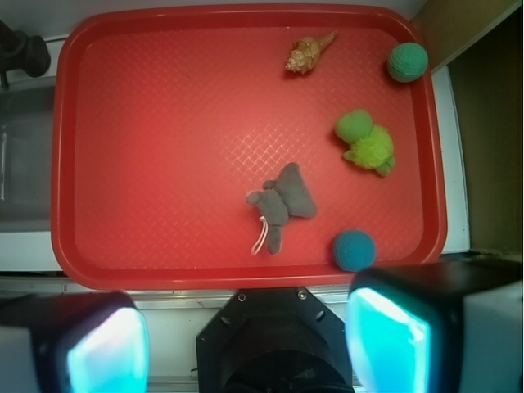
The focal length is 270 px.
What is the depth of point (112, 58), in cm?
29.3
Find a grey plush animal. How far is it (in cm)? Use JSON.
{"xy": [282, 202], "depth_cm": 25.5}
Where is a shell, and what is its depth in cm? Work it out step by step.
Position in the image: (309, 53)
Opposite edges: (297, 41), (319, 57)
Size in pixels = √((319 − 297)² + (57 − 41)²) = 27 px
Physical size ≈ 2.8 cm
Depth = focal length × physical size / size in pixels = 270 × 2.8 / 27 = 28.0 cm
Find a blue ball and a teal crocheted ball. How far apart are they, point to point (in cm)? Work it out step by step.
Blue ball: at (354, 250), depth ≈ 26.5 cm
Teal crocheted ball: at (407, 62), depth ≈ 26.7 cm
Offset across the image ≈ 20.2 cm
Depth offset = 26.7 − 26.5 = 0.2 cm
Total distance = √(offset across the image² + depth offset²) = √(20.2² + 0.2²) = 20.2 cm
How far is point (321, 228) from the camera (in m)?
0.282
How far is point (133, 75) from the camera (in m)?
0.291
